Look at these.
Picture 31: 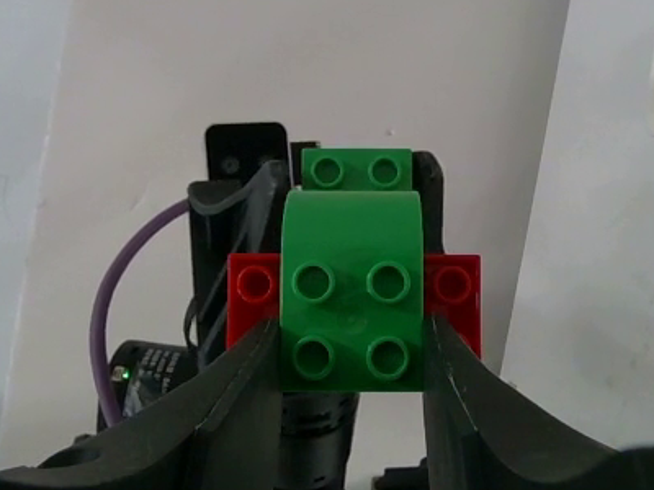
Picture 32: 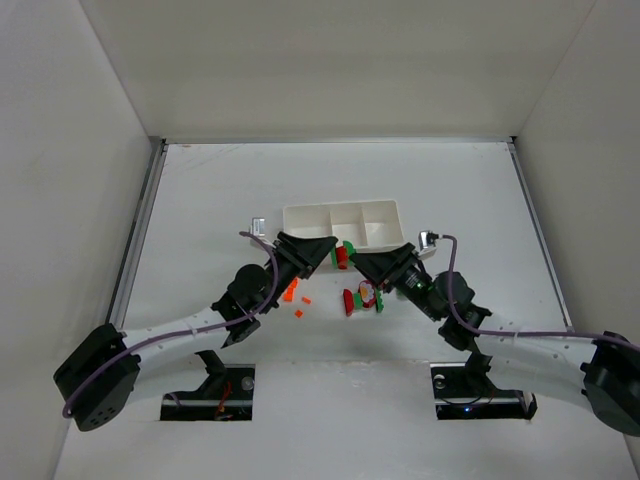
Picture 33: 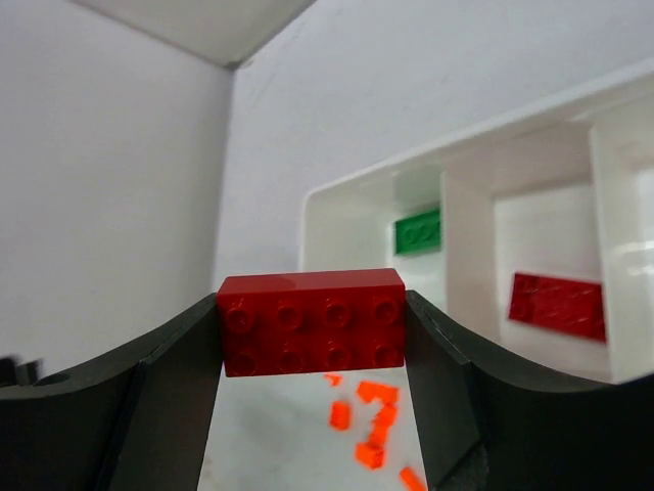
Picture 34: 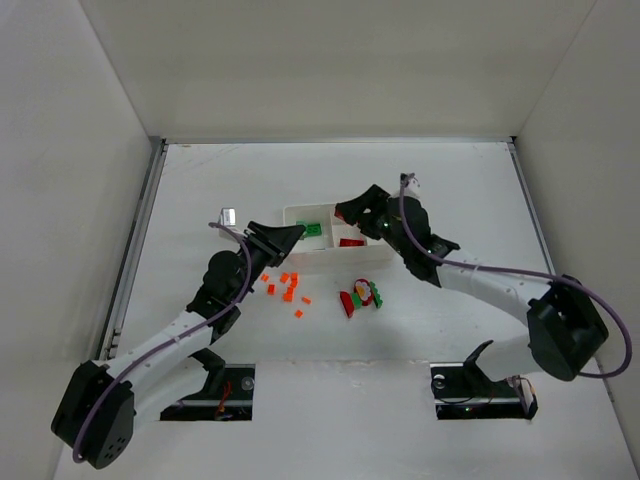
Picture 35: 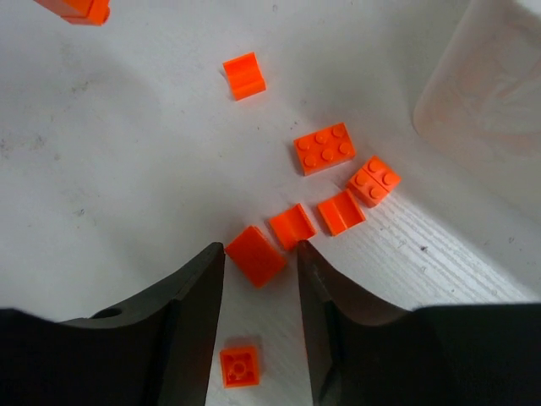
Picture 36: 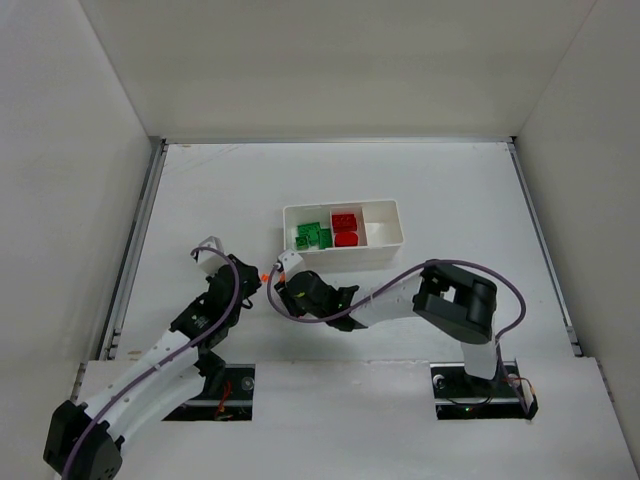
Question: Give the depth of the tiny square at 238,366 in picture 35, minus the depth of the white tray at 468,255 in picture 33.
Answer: -4.5 in

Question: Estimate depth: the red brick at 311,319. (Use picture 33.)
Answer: 5.2 in

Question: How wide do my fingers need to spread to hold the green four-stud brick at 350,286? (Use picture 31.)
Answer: 1.2 in

